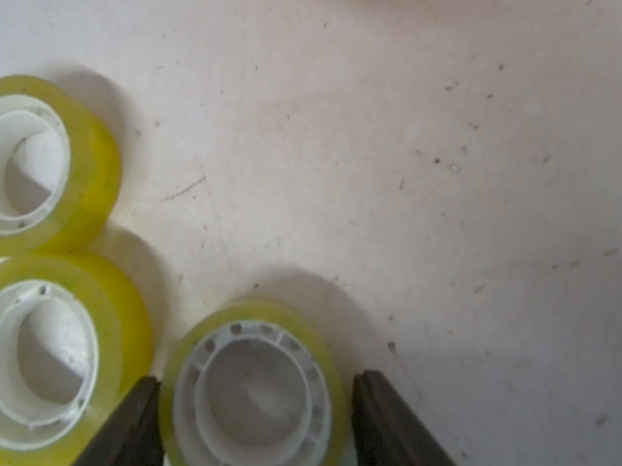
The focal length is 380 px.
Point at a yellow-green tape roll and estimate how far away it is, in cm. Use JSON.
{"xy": [249, 312], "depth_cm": 9.0}
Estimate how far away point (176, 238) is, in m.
0.11
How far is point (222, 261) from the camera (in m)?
0.11
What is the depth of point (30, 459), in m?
0.09
